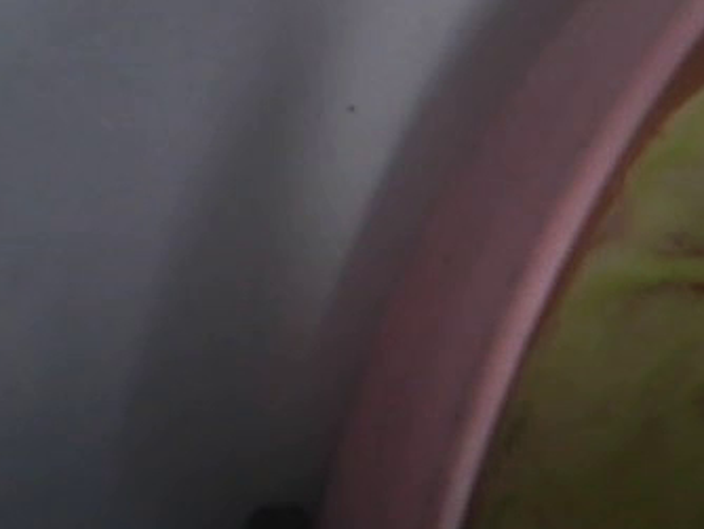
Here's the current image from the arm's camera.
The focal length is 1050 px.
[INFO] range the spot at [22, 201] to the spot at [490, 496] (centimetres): 6
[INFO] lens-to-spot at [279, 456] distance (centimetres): 12
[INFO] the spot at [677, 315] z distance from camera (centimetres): 12
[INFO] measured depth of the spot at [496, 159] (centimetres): 10
